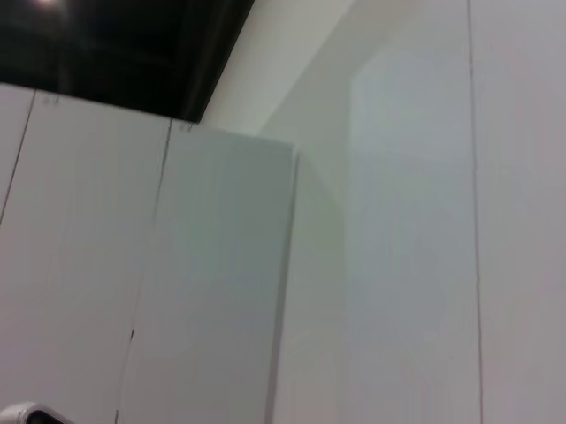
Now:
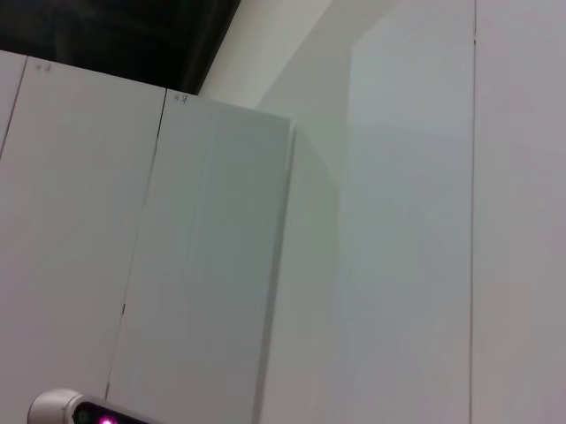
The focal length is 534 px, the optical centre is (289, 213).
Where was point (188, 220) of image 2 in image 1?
[194, 247]
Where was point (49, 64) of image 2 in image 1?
[56, 98]
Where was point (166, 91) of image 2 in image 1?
[171, 122]
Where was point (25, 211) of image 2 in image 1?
[33, 242]
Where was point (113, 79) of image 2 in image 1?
[119, 110]
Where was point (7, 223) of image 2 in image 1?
[16, 254]
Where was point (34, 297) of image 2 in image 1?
[42, 327]
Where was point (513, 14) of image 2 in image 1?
[508, 45]
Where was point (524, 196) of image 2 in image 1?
[526, 220]
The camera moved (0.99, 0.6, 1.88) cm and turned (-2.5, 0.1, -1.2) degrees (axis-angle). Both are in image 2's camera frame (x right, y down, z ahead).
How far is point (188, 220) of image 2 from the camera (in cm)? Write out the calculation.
Match in image 1: (194, 247)
Lens distortion: small
Without the rotation = (194, 247) rotated by (2.5, -0.1, 1.2) degrees = (193, 222)
Parallax in x = 193 - 188 = 5 px, too small to triangulate
Depth by eye ≈ 142.1 cm
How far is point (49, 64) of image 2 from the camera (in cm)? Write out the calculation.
Match in image 1: (56, 98)
Lens distortion: small
Without the rotation = (56, 98) rotated by (2.5, -0.1, 1.2) degrees = (55, 68)
Parallax in x = 55 - 49 = 6 px, too small to triangulate
Depth by eye ≈ 142.7 cm
